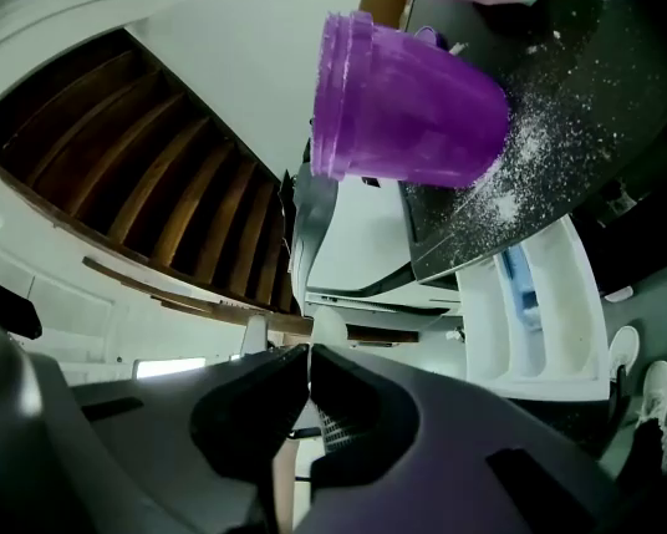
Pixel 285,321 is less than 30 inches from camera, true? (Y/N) N
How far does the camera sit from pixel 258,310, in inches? 56.8 inches or so.
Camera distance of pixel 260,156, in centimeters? Close to 141.6 centimeters.
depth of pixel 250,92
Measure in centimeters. Roughly 93.4 centimeters from the viewpoint.
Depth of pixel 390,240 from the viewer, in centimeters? Depth: 48.0 centimeters.
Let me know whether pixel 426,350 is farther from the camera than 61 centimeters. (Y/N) Y
